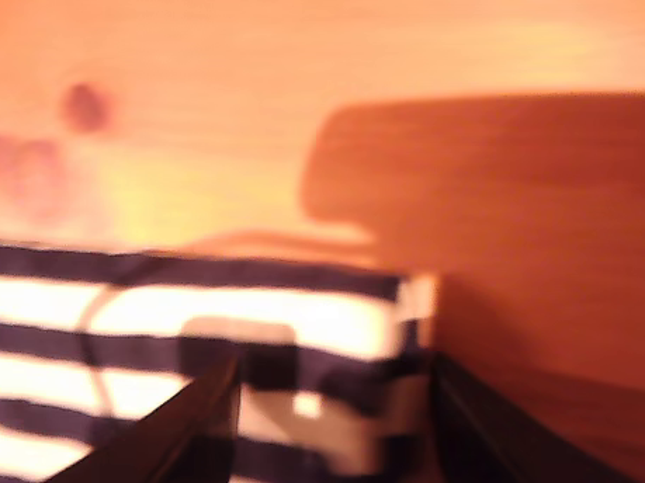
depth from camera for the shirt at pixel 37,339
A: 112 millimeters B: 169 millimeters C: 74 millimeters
B
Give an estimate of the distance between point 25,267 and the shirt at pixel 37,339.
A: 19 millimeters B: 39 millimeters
A
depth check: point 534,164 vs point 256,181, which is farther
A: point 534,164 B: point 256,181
B
